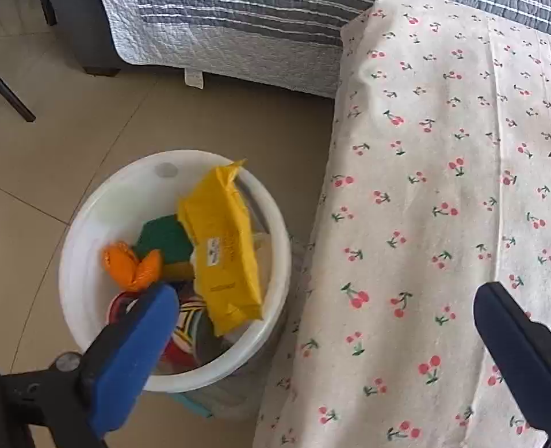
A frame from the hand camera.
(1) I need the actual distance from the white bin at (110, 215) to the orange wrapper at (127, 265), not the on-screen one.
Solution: Straight line: 2 in.
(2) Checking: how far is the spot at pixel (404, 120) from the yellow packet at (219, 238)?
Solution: Close to 7 in.
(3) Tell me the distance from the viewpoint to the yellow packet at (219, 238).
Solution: I'd estimate 10 in.
